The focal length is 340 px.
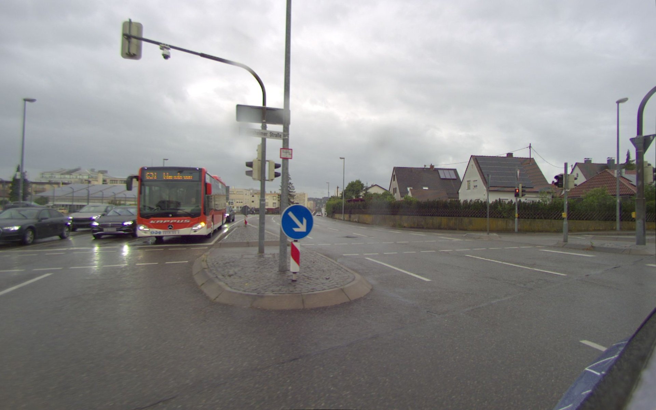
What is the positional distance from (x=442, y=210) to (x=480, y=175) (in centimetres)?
2315

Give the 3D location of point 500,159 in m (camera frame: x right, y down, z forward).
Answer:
(24.38, -5.52, 46.86)

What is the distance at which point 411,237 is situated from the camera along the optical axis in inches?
628

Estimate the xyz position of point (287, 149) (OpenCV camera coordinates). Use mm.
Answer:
(-729, -998, 6772)

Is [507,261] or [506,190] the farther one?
[506,190]

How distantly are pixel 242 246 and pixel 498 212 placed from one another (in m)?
19.2

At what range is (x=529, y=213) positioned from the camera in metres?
22.8

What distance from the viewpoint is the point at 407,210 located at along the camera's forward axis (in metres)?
28.8

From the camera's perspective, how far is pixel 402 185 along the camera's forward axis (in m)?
64.5

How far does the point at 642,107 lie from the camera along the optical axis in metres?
12.5

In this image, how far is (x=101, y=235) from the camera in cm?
1608

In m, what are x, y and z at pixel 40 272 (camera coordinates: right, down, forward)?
(-6.12, 1.47, 7.33)

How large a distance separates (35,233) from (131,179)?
499 centimetres

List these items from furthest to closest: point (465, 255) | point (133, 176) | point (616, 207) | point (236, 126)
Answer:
point (616, 207)
point (133, 176)
point (465, 255)
point (236, 126)

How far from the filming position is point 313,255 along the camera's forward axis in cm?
859

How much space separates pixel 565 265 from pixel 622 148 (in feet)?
61.7

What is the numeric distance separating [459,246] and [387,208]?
19.2 meters

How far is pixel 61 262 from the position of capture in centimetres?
851

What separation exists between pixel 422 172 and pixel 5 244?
208 feet

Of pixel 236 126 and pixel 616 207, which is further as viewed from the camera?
pixel 616 207

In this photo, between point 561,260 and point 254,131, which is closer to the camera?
point 254,131

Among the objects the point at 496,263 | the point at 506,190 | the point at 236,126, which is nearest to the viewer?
the point at 236,126

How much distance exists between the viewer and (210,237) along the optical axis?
50.5 feet
